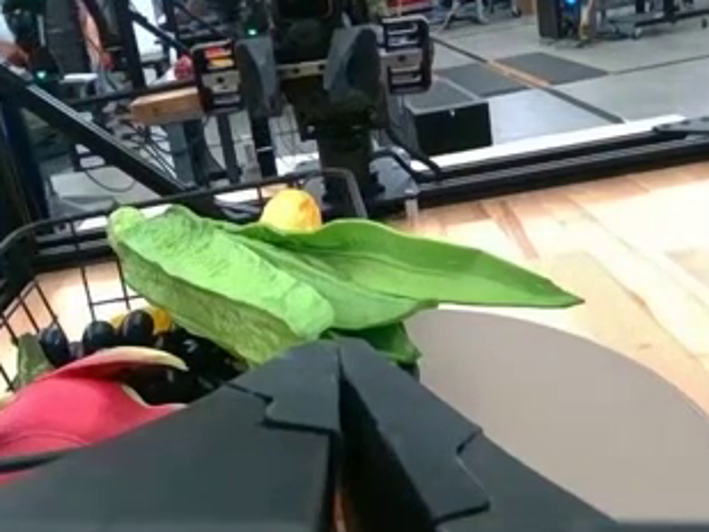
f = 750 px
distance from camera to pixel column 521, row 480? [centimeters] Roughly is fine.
About 7 centimeters
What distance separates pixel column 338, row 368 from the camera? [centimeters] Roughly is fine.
About 10 centimeters
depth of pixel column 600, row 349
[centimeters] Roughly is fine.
About 46 centimeters
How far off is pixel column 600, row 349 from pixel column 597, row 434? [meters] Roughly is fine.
About 0.09 meters
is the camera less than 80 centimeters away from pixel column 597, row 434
Yep
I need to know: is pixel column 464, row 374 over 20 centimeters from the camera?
Yep
